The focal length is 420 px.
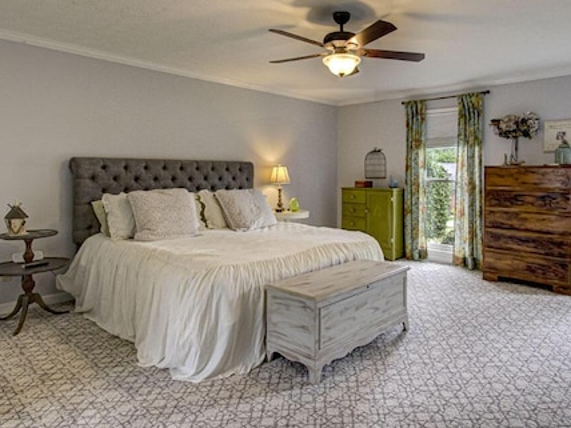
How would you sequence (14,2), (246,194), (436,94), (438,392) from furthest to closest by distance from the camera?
(436,94)
(246,194)
(14,2)
(438,392)

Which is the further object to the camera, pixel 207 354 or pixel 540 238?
pixel 540 238

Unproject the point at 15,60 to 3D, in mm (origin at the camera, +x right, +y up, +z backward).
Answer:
(-2415, 1388, -3985)

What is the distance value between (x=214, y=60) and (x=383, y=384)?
3.64m

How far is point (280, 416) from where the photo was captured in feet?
7.66

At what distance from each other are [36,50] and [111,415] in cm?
339

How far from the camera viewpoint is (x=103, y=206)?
424 cm

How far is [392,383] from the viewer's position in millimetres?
2643

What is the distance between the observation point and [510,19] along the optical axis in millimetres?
3172

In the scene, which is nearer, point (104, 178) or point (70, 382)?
point (70, 382)

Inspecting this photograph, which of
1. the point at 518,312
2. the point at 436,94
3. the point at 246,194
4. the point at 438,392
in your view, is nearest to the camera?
the point at 438,392

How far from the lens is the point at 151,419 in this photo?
2.36 meters

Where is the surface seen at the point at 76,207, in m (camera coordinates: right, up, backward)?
(-2.01, 0.07, -4.29)

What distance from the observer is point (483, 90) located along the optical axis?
5390 mm

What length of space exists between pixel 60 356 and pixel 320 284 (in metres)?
1.94

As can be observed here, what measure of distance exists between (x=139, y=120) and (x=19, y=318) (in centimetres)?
223

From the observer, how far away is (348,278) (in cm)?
303

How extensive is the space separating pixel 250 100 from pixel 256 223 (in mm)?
2020

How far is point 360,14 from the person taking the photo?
313 cm

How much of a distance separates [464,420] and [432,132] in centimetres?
458

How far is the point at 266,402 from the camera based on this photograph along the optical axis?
2488 millimetres

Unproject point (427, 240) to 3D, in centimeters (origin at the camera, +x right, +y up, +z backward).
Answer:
(217, -41, -623)
